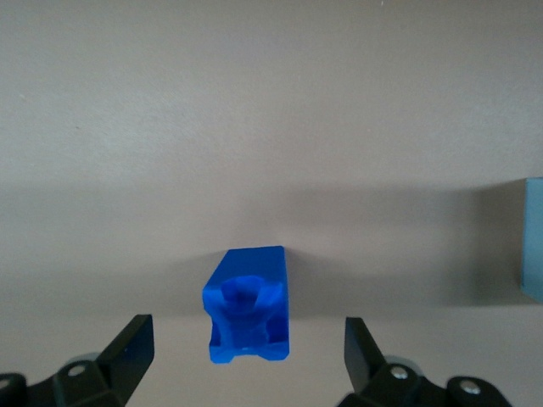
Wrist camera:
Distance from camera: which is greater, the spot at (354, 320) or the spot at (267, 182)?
That's the spot at (267, 182).
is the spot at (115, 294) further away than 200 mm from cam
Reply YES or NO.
YES
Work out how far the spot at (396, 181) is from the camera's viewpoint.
The depth is 243 mm.
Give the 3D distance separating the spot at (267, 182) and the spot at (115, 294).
Best guess: 151 mm.
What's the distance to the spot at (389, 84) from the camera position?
It's roughly 235 mm from the lens.
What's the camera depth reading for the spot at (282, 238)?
That's 251 mm.
